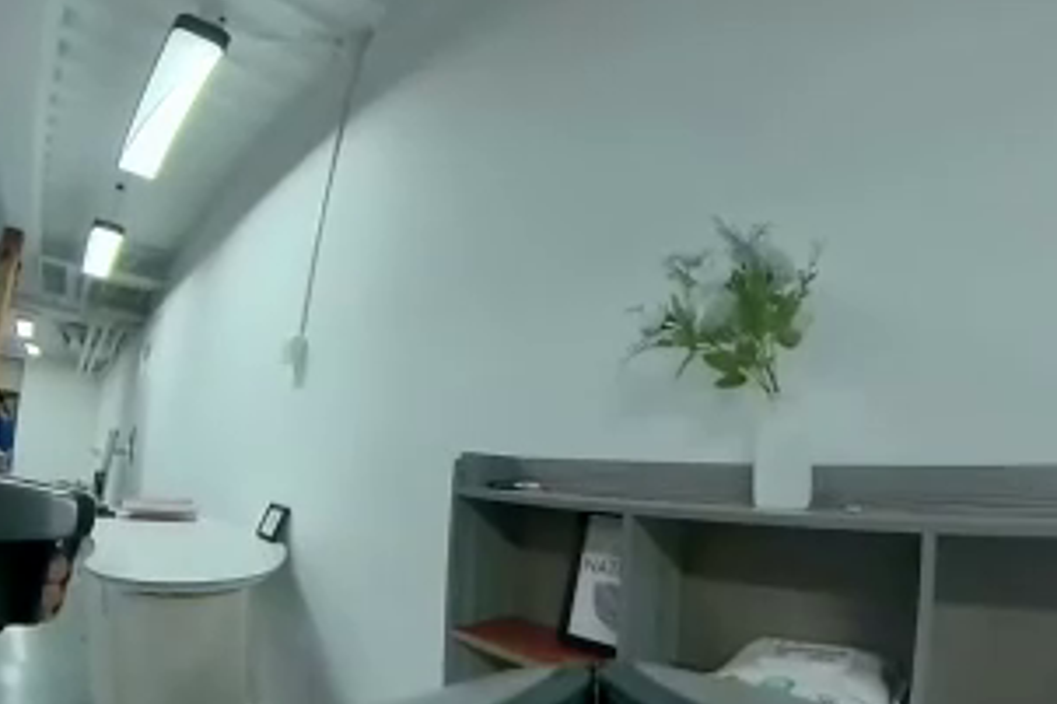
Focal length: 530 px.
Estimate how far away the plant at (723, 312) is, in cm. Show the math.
Real size: about 16.5 cm
Opposite edges: (704, 363), (757, 226)
Apparent size = sqrt((757 - 704)^2 + (363 - 226)^2) = 147 px
Distance from the camera = focal length * real size / apparent size = 530 * 16.5 / 147 = 59.5 cm
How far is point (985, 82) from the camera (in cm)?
51.7
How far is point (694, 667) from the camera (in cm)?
63.9
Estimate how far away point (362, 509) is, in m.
1.172
